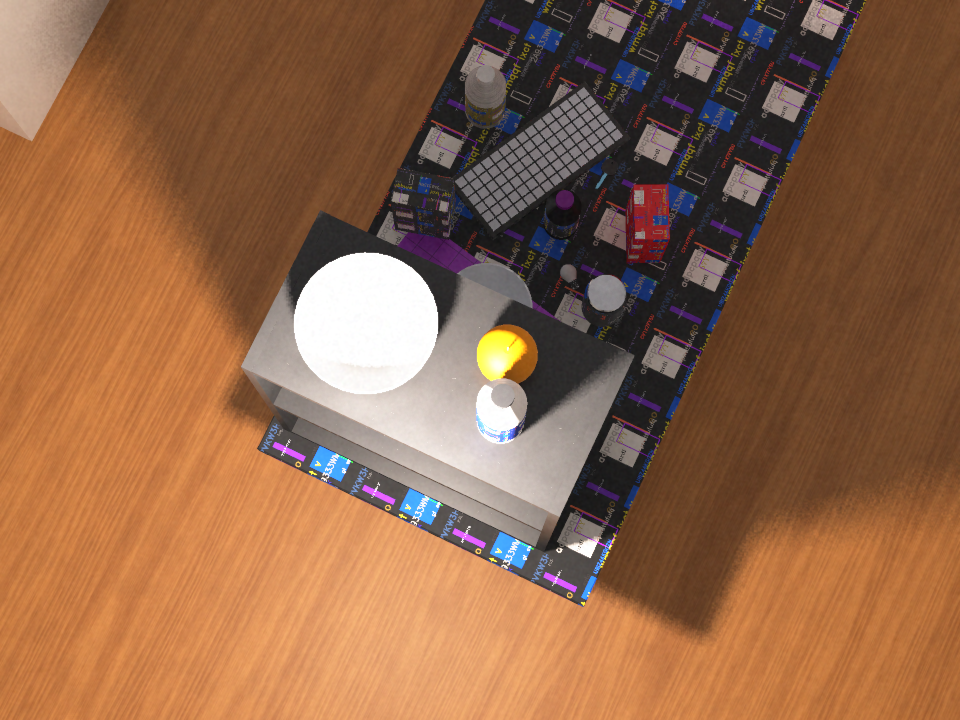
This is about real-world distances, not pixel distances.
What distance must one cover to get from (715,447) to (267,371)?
5.181 ft

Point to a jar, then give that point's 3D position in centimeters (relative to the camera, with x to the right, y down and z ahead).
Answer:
(604, 300), at (20.5, -9.8, 299.3)

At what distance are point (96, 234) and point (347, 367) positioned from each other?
5.286 ft

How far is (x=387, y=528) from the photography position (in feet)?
12.55

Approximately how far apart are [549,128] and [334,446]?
0.67 meters

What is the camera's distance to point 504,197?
313.0 cm

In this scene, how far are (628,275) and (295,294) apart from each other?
78.6 centimetres

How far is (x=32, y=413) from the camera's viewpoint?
3.87 meters

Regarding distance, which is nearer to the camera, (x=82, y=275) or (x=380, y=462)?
(x=380, y=462)

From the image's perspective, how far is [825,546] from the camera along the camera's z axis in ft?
12.53

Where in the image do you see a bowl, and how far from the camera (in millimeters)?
(366,323), 2513 millimeters

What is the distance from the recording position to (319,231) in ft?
8.34

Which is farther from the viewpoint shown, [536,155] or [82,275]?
[82,275]

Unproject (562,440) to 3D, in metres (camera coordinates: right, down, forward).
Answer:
(0.113, 0.110, 2.487)

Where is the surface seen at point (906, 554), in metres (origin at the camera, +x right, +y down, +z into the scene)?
(0.897, 0.409, 3.817)

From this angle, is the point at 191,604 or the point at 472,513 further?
the point at 191,604

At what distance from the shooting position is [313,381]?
2.50 meters

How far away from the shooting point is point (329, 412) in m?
2.77

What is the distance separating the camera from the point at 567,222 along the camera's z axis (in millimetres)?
3025
